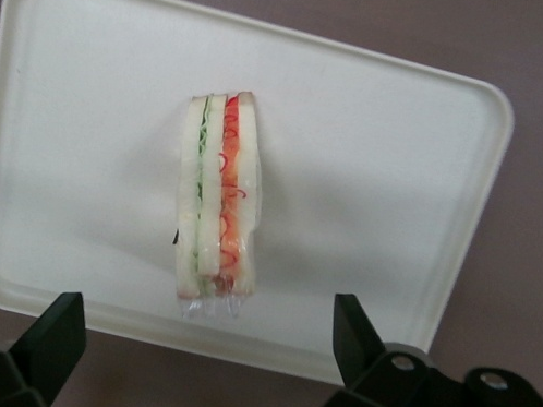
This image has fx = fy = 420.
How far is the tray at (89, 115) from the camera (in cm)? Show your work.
Actual size ~ 26.9 cm
Opposite edges: (182, 350), (268, 24)
Size in the image = sqrt((268 - 182)**2 + (350 - 24)**2) = 337 px
Distance = focal length * actual size / size in the image = 420 * 26.9 / 337 = 33.5 cm
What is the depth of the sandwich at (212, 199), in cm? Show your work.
Actual size ~ 5.1 cm
Opposite edges: (178, 197), (260, 203)
Size in the image = sqrt((260 - 178)**2 + (203 - 197)**2) = 82 px
Distance = focal length * actual size / size in the image = 420 * 5.1 / 82 = 26.1 cm
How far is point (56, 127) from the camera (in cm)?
31.9
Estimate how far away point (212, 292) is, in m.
0.234
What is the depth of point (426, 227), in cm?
33.2
